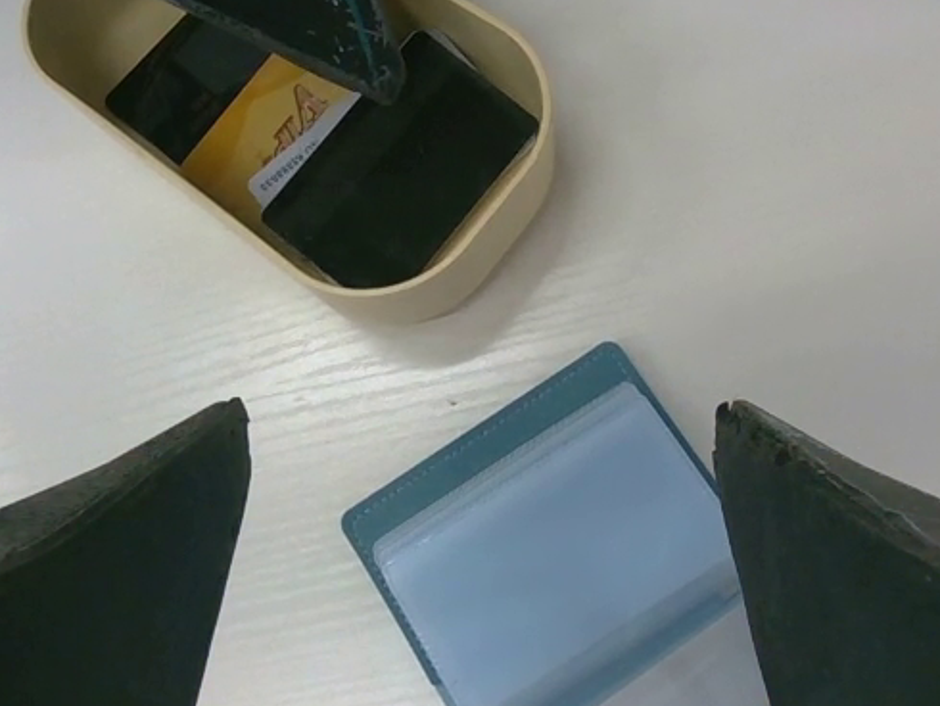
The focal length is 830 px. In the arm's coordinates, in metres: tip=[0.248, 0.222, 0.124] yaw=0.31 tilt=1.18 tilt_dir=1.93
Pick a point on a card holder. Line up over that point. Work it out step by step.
Card holder: at (543, 541)
Going straight down, the gripper lands at: (520, 478)
Gap right in the image ≈ 0.007 m
Gap up in the image ≈ -0.019 m
Image right, in the arm's axes = (cos(yaw), sin(yaw)) = (cos(0.31), sin(0.31)) = (0.952, 0.305)
Image up, in the arm's axes = (-sin(yaw), cos(yaw)) = (-0.305, 0.952)
Move = gap right × image right + gap up × image up = 0.007 × (0.952, 0.305) + (-0.019) × (-0.305, 0.952) = (0.012, -0.016) m
New position = tip + move = (0.248, 0.222) + (0.012, -0.016) = (0.260, 0.206) m
Length of the move = √(0.012² + (-0.016)²) = 0.02000 m
Lined up to begin with (within 0.02 m)? 0.02000 ≥ 0.02, so no
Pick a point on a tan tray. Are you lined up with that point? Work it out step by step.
Tan tray: at (98, 22)
Going straight down, the gripper lands at: (520, 478)
Gap right in the image ≈ -0.157 m
Gap up in the image ≈ 0.170 m
Image right, in the arm's axes = (cos(yaw), sin(yaw)) = (cos(0.31), sin(0.31)) = (0.952, 0.305)
Image up, in the arm's axes = (-sin(yaw), cos(yaw)) = (-0.305, 0.952)
Move = gap right × image right + gap up × image up = -0.157 × (0.952, 0.305) + 0.170 × (-0.305, 0.952) = (-0.201, 0.114) m
New position = tip + move = (0.248, 0.222) + (-0.201, 0.114) = (0.047, 0.336) m
Length of the move = √((-0.201)² + 0.114²) = 0.231 m
Lined up (within 0.02 m)? 0.231 ≥ 0.02, so no
